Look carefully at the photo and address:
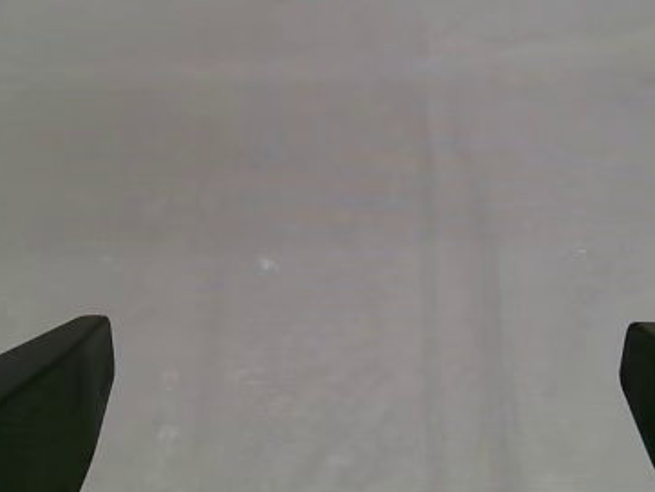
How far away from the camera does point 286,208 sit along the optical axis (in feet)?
1.027

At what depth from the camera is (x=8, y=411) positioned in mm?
76

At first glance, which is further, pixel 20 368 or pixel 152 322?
pixel 152 322

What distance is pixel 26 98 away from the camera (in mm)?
331

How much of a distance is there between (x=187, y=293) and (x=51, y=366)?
221 millimetres

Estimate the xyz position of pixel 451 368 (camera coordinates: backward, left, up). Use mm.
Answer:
(-293, -51, -50)

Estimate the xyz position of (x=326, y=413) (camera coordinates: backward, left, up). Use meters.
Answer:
(-0.289, 0.001, -0.068)

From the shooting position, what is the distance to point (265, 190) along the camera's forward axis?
31.6cm

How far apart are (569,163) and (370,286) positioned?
10.6cm

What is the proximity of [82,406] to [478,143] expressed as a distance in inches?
10.08

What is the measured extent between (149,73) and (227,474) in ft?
0.616

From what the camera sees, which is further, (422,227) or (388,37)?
(388,37)

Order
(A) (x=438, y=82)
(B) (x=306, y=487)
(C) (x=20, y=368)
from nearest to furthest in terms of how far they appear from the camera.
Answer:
(C) (x=20, y=368) → (B) (x=306, y=487) → (A) (x=438, y=82)

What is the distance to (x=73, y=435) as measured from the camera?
0.092 m

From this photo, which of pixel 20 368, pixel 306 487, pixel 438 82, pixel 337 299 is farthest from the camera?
pixel 438 82

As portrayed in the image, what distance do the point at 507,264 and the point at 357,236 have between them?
66mm

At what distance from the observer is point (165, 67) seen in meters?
0.333

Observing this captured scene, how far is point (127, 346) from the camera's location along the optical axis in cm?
29.8

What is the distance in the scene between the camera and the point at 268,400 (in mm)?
291

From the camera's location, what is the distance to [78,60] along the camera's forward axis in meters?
0.336

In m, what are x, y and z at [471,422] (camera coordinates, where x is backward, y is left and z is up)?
(-0.287, -0.058, -0.071)

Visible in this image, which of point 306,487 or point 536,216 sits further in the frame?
point 536,216

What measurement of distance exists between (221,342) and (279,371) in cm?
2.8
